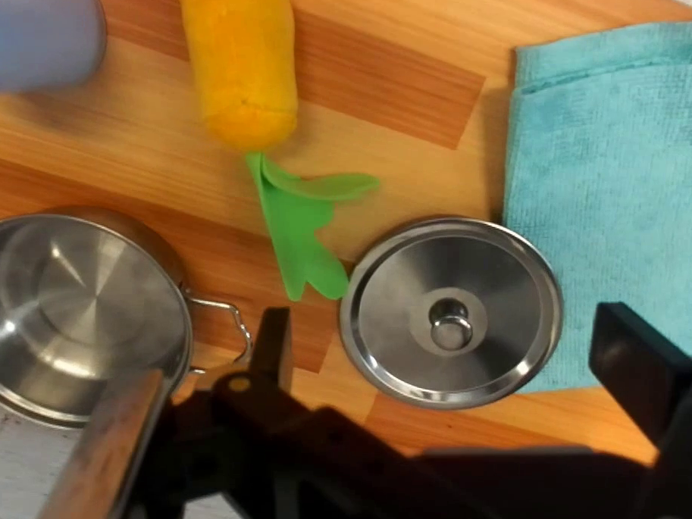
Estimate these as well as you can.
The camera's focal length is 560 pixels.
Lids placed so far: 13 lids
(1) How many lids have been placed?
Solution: 13 lids
(2) camera to the green leaves at pixel column 298, row 233 distance pls
Reply in plain English.
Solution: Along the camera's viewing axis, the green leaves at pixel column 298, row 233 are 230 millimeters out.
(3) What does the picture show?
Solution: A robot gripper is over a wooden surface with a metal pot, a lid, a plush vegetable and a teal cloth.
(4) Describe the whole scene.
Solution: A shiny metal pot sits at the left of a wooden surface, with a metal lid near the middle and a folded teal cloth on the right. An orange-yellow plush vegetable with green leaves lies above them, and part of a pale blue object shows in the top left corner. Dark gripper parts reach in from the bottom.
(5) How far from the camera would you say the table at pixel column 389, row 45 is? Reply in plain English.
Solution: The depth of the table at pixel column 389, row 45 is 211 millimeters.
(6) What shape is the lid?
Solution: Round
